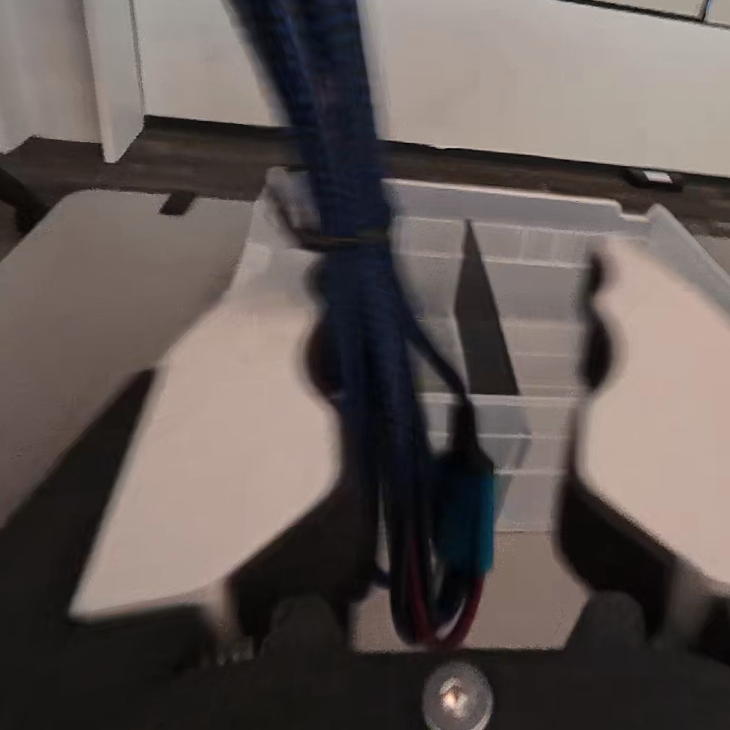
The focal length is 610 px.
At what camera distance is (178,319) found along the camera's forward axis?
436 millimetres

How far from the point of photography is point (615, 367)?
0.284 feet

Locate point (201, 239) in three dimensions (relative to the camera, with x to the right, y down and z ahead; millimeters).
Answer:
(-128, -109, 520)

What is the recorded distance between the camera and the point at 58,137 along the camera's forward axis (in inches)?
98.09

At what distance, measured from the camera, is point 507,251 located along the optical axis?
424mm

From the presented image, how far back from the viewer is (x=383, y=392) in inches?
4.22

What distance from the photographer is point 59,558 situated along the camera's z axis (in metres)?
0.076

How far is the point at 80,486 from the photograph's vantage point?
0.273 ft

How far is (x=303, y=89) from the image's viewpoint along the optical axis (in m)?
0.082

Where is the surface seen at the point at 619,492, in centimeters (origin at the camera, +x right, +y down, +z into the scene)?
(3.1, 1.5, 7.0)

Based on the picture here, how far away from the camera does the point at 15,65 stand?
2.309 m

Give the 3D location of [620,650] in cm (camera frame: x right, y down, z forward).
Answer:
(2.3, 2.5, 5.4)
